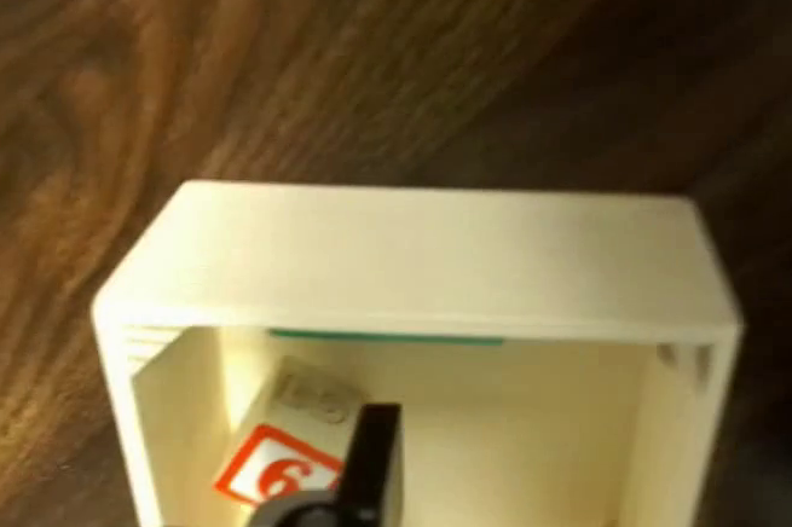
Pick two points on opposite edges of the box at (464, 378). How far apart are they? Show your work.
Physical span: about 13.5 cm
Edge pixels: (101, 290), (712, 438)
Apparent span = sqrt((712 - 101)^2 + (438 - 290)^2) = 629 px
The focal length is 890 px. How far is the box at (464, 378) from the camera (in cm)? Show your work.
Distance from the camera = focal length * physical span / apparent span = 890 * 13.5 / 629 = 19.1 cm
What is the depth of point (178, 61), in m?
0.216
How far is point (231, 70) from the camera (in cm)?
21.7
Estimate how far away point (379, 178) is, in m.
0.231
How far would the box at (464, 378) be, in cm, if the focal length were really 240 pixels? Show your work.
Distance from the camera = focal length * physical span / apparent span = 240 * 13.5 / 629 = 5.2 cm
